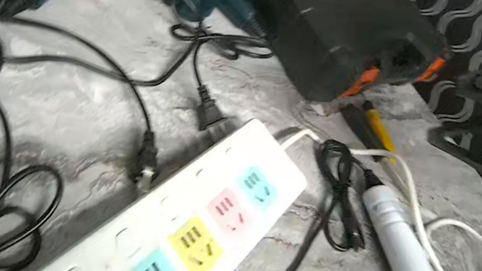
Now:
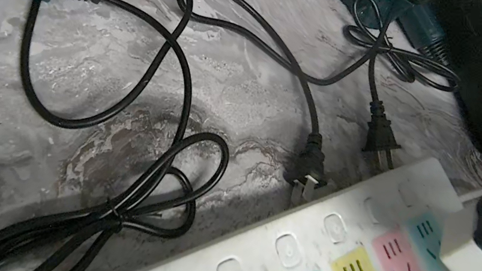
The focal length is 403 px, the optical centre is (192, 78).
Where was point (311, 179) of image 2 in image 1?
[148, 172]
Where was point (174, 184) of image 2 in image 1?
[17, 221]
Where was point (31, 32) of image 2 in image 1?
out of view
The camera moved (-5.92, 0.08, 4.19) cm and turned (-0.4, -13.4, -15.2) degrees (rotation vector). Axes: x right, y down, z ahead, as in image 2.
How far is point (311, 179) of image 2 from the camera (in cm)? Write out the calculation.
Match in image 1: (148, 172)
Lens distortion: small, but non-square pixels can throw off triangulation
Estimated depth ~ 28.5 cm
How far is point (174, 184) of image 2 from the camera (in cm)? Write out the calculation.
Match in image 1: (17, 221)
Lens distortion: small, but non-square pixels can throw off triangulation
Estimated depth ~ 24.7 cm
